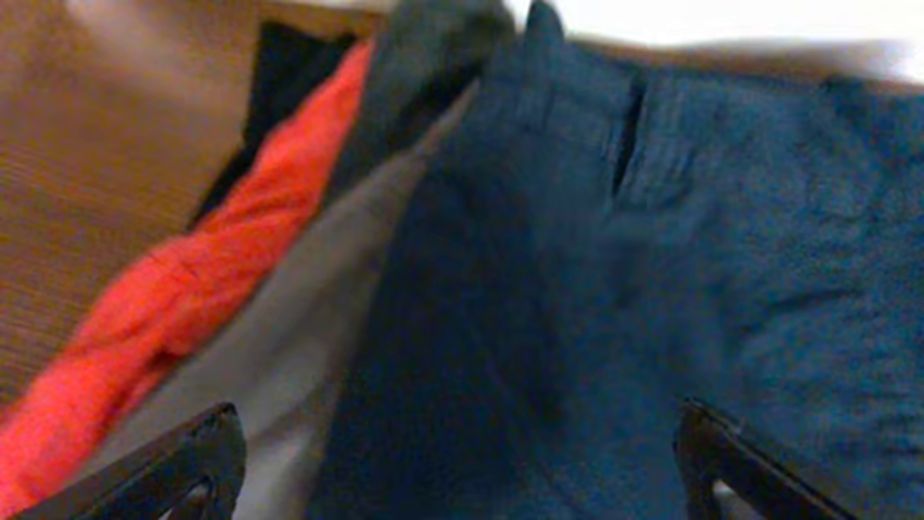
**In this shot, which object is farther from the gripper's fingertips, the fabric at (165, 305) or the navy cloth at (601, 254)?**
the fabric

**To get to the navy cloth at (601, 254), must the grey garment at (441, 36) move right or left in the picture?**
right

**in the photo, does the navy cloth at (601, 254) have to go down or up to get to the grey garment at (441, 36)?**
up

